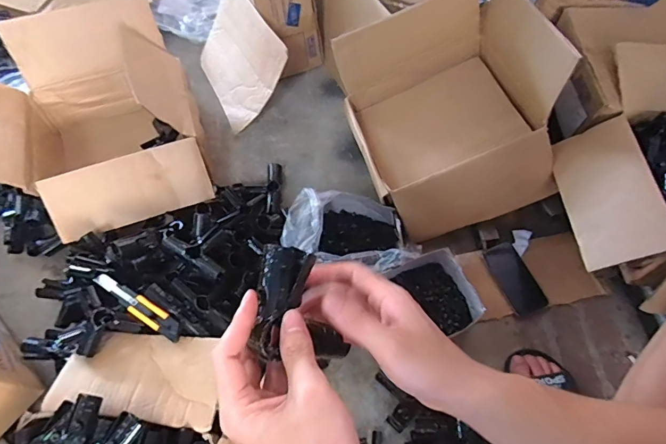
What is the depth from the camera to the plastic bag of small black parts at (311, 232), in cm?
83.0
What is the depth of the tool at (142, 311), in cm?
71.7
